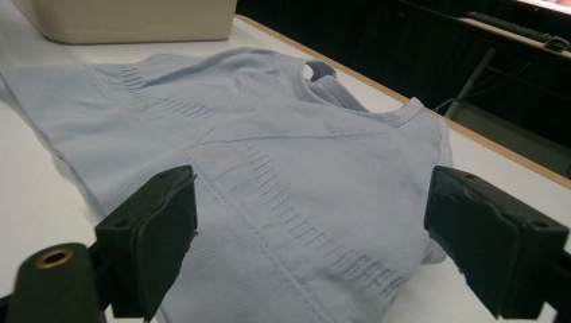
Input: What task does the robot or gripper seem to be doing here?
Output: It seems to be handling or folding a garment laid out on a table.
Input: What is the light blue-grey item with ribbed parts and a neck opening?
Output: A knitted garment
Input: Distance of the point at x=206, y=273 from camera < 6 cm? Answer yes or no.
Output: no
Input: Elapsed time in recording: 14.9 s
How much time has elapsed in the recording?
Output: 14.9 s
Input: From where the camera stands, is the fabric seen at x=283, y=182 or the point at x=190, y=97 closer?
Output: fabric seen at x=283, y=182
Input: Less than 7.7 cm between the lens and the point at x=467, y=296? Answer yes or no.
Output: no
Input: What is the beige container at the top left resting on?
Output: The white tabletop
